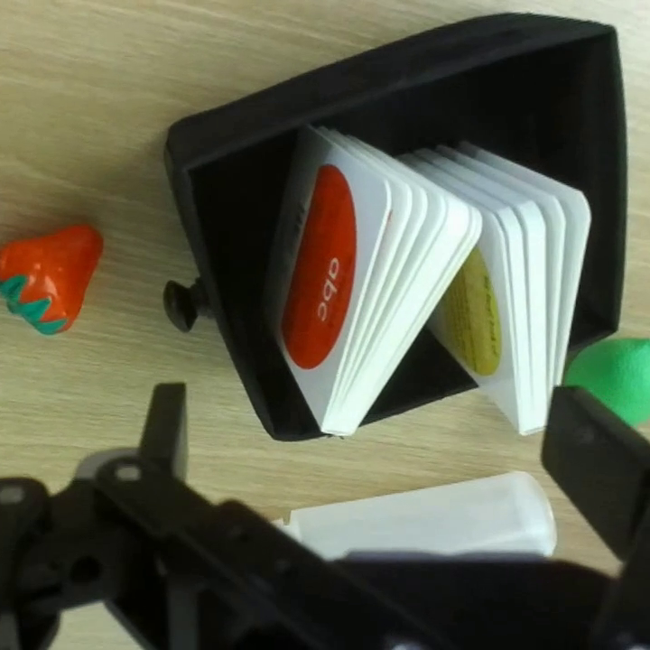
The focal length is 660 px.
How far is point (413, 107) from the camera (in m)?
0.302
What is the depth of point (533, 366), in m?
0.243
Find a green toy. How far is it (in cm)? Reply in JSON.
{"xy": [621, 377], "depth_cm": 35.4}
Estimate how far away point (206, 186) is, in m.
0.304
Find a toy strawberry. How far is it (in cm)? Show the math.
Location: (48, 275)
Endpoints: (39, 236), (66, 330)
Apparent size = sqrt((66 - 39)^2 + (330 - 236)^2) = 98 px
Physical size ≈ 4.2 cm
Depth = focal length * physical size / apparent size = 660 * 4.2 / 98 = 28.3 cm
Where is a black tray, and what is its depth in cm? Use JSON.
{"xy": [393, 68], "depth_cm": 25.1}
